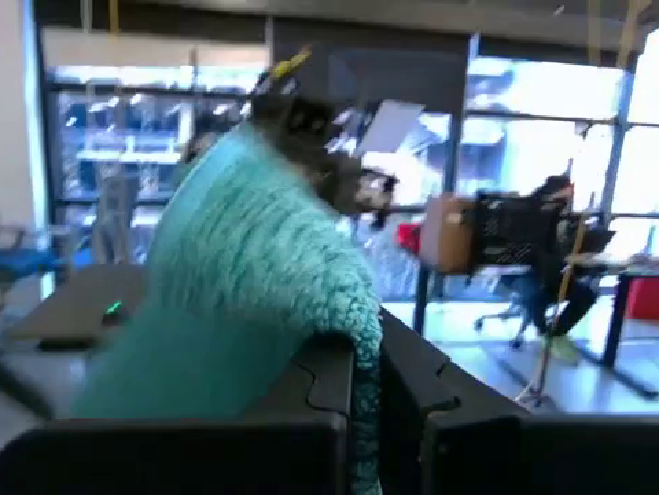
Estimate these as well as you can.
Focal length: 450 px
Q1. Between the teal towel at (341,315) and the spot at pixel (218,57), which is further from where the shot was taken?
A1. the spot at pixel (218,57)

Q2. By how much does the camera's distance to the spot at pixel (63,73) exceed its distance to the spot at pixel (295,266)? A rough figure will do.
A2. roughly 10ft

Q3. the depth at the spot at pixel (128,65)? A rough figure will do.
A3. roughly 10ft

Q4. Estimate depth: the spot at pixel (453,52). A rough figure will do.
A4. roughly 11ft

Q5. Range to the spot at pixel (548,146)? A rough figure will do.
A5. roughly 12ft

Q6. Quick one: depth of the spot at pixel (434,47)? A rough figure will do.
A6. roughly 11ft

